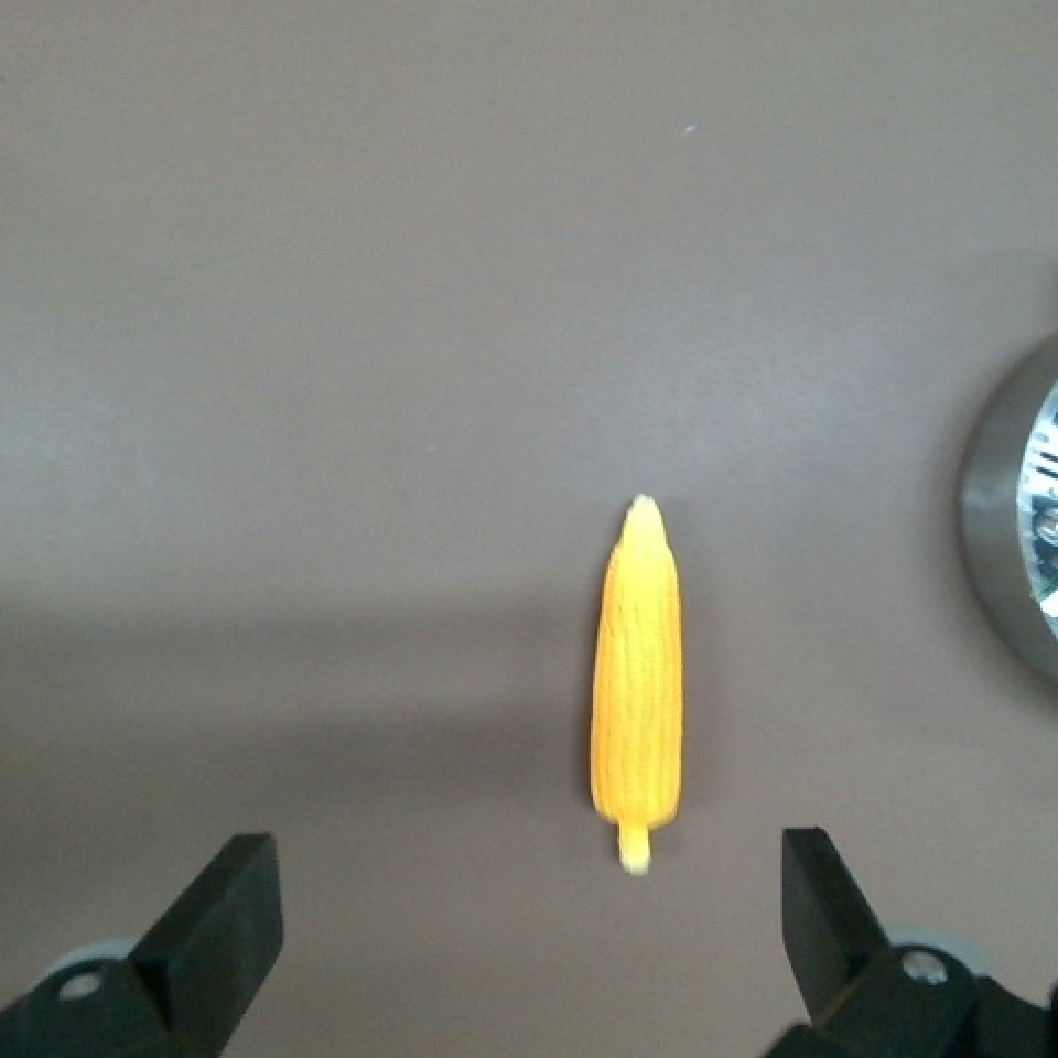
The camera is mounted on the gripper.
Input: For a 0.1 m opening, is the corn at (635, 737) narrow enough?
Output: Yes.
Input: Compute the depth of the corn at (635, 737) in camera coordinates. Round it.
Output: 46 cm.
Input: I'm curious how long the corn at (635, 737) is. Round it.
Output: 21 cm.
